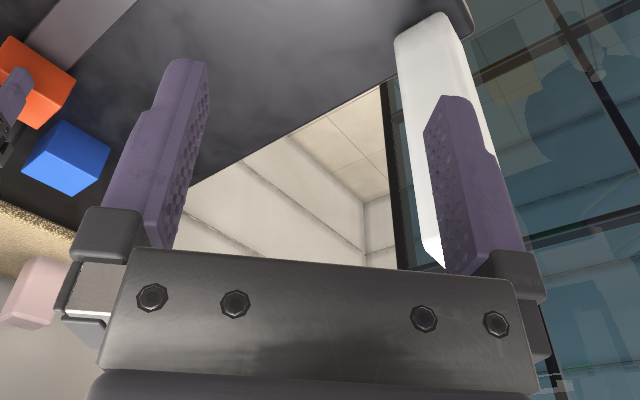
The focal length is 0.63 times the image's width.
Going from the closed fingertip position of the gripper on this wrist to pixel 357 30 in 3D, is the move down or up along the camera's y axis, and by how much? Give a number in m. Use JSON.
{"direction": "up", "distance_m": 0.120}

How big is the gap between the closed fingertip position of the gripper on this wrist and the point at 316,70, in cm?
29.2

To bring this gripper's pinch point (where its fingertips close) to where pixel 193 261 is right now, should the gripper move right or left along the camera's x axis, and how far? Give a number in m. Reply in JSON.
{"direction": "left", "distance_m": 0.022}

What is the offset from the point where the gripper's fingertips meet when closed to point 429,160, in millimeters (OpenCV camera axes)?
(33, 19, 1)

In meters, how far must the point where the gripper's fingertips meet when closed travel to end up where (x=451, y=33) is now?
0.251

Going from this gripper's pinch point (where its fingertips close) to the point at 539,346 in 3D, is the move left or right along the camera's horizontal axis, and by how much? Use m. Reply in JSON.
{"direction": "right", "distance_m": 0.042}

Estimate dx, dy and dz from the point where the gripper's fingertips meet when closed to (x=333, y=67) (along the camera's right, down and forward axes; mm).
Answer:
(12, -98, 272)

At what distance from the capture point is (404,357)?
0.065 m

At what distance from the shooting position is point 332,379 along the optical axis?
2.43 inches

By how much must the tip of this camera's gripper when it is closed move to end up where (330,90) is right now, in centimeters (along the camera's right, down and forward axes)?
(1.0, -8.2, 29.5)

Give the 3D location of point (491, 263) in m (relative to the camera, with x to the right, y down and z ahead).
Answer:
(0.038, 0.014, 0.091)

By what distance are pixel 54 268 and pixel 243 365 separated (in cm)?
75.9

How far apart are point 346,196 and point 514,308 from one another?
192.6cm

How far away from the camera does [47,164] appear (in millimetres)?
449

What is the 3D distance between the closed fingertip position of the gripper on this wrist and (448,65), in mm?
213

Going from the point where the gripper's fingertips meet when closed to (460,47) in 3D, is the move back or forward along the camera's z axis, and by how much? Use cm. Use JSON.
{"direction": "forward", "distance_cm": 22.0}

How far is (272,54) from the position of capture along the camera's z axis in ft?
1.274

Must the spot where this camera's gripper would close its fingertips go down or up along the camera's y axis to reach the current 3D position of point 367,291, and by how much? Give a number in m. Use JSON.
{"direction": "down", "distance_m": 0.047}

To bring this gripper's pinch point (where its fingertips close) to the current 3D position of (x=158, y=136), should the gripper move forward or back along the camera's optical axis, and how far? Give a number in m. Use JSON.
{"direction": "back", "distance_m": 0.030}

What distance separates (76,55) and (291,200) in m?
1.218
